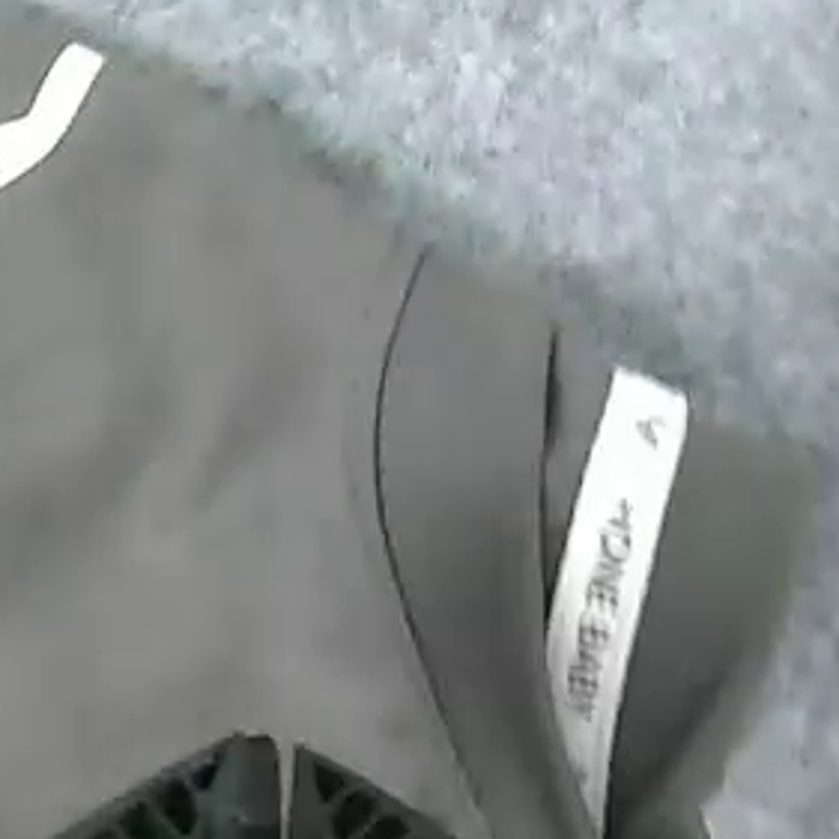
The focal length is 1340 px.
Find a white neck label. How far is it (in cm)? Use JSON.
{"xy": [610, 592], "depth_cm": 17.7}
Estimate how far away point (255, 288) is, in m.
0.175
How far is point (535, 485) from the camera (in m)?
0.174
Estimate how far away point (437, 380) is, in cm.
17.5
